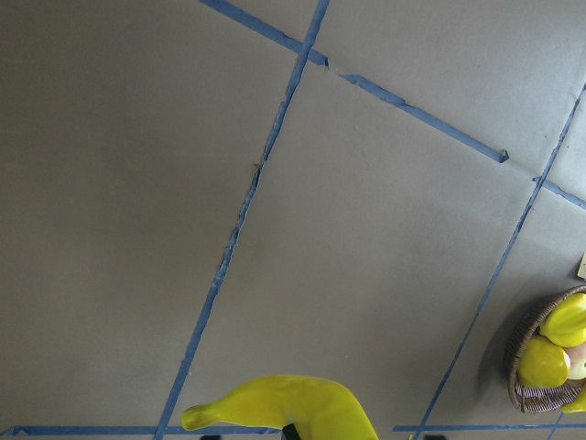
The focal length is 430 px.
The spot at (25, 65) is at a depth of 29 centimetres.
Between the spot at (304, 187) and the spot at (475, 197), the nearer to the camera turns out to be the spot at (304, 187).
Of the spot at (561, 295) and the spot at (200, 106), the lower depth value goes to the spot at (200, 106).
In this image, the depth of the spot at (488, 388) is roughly 68 centimetres.
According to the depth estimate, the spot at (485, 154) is 51 centimetres from the camera.
